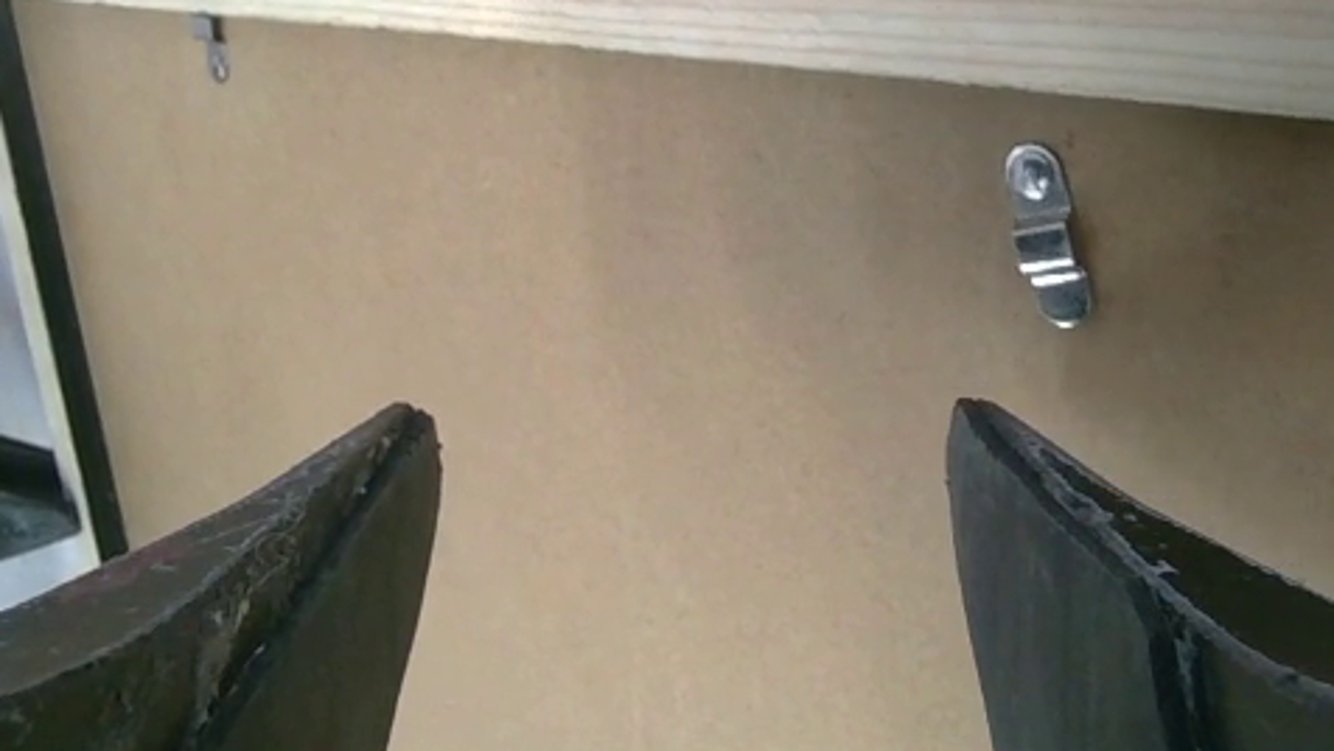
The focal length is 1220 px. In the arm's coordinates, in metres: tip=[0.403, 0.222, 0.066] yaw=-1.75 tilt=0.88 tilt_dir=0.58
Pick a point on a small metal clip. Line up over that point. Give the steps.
Small metal clip: at (1032, 169)
Spot straight below the gripper: (871, 341)
Offset right in the image ~ 0.024 m
Offset up in the image ~ 0.029 m
Image right, in the arm's axes = (cos(yaw), sin(yaw)) = (cos(-1.75), sin(-1.75)) = (-0.178, -0.984)
Image up, in the arm's axes = (-sin(yaw), cos(yaw)) = (0.984, -0.178)
Move = offset right * image right + offset up * image up = 0.024 * (-0.178, -0.984) + 0.029 * (0.984, -0.178) = (0.024, -0.029) m
New position = tip + move = (0.403, 0.222) + (0.024, -0.029) = (0.427, 0.193) m
Length of the move = sqrt(0.024**2 + (-0.029)**2) = 0.038 m
Lined up before moving (within 0.02 m)? 0.038 >= 0.02, so no
